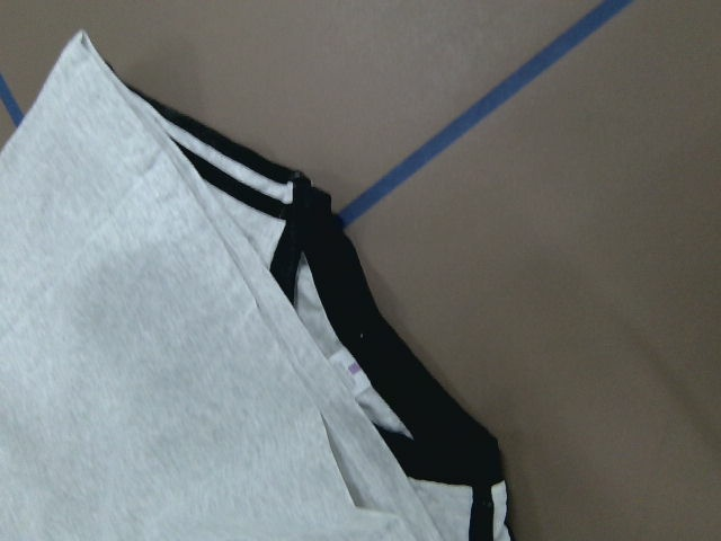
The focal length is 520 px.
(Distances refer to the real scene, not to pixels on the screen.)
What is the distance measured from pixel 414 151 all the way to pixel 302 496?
19.6 cm

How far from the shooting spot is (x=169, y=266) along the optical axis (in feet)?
1.001

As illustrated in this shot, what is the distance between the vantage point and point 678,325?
0.802 feet

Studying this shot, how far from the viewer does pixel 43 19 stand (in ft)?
1.233

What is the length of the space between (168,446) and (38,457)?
0.101m

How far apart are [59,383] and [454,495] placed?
0.251m

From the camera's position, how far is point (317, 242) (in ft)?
0.951

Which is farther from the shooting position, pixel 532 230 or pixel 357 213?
pixel 357 213

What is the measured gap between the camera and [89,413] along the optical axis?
32.1 centimetres

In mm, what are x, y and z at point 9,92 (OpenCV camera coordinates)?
(-258, -129, 380)

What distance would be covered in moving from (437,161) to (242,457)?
19.6 centimetres

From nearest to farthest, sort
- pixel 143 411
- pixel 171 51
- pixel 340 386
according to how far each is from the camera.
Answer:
pixel 340 386
pixel 143 411
pixel 171 51

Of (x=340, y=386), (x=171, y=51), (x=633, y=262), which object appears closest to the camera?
(x=633, y=262)

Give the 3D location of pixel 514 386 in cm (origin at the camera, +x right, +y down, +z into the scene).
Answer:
(7.7, 5.9, 26.2)

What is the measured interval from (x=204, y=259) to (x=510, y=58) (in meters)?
0.202

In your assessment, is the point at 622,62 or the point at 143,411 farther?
the point at 143,411

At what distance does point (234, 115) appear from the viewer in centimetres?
32.3

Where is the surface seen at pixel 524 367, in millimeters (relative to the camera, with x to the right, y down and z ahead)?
(82, 50, 262)

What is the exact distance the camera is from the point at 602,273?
256 mm

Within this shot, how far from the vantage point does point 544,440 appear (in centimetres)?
25.6

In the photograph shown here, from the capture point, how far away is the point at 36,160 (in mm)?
339

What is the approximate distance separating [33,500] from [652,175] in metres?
0.414

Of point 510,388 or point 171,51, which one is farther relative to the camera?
point 171,51
